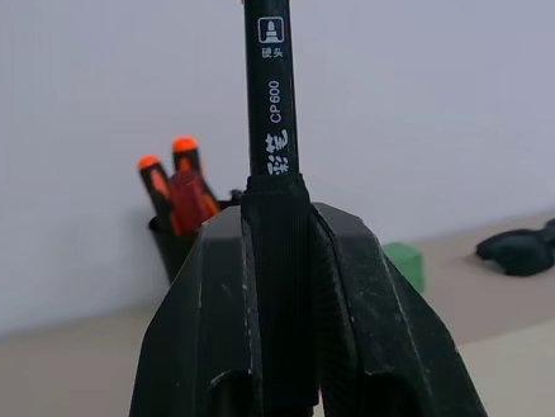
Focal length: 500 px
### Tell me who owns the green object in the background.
I can't tell who owns it from the photo.

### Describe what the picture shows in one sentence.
A dark gripper holds a black pen with white lettering upright, with a dark cup of orange-tipped items, a green block and a black object blurred on a pale surface behind it.

### Can you tell how far the marker @ (269, 61) is from the camera?
about 0.096 meters

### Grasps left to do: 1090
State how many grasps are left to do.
There are 1090 grasps left to do.

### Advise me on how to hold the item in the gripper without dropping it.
Grip it firmly around its barrel.

